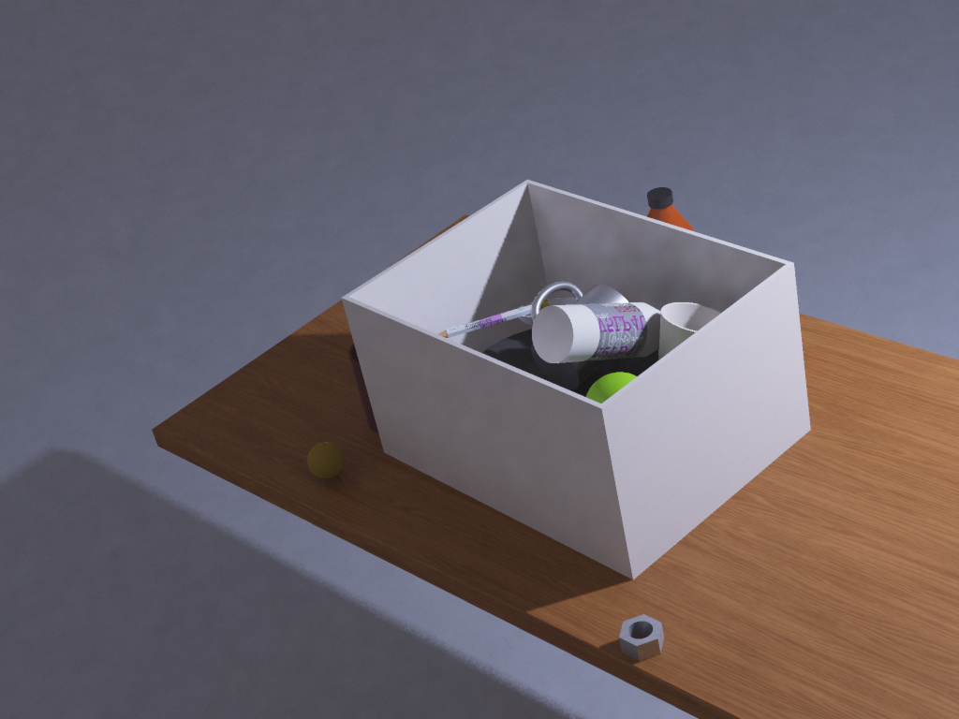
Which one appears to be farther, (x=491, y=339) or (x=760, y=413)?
(x=491, y=339)

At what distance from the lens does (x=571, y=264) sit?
204.2 centimetres

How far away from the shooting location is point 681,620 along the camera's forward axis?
65.62 inches

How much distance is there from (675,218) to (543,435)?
1.379 ft

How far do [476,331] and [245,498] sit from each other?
3.762 feet

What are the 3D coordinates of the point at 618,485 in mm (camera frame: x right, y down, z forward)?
(138, 125, 1664)

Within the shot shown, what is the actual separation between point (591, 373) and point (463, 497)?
8.10 inches

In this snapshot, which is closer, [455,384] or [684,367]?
[684,367]

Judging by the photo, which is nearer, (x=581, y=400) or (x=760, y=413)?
(x=581, y=400)

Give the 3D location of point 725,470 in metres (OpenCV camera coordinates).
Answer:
(0.262, 0.118, 1.786)

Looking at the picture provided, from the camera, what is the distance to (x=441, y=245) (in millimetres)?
1955

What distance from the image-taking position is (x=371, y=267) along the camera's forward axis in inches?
145.17

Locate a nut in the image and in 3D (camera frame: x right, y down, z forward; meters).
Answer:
(644, 644), at (0.160, 0.276, 1.621)

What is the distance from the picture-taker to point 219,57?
488.5cm

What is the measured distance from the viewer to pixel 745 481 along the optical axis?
71.61 inches

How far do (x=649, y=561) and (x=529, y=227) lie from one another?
496 millimetres

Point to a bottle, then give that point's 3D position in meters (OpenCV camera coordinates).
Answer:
[596,331], at (0.121, -0.029, 1.737)

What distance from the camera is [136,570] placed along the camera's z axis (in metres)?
2.949

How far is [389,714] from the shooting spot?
99.90 inches
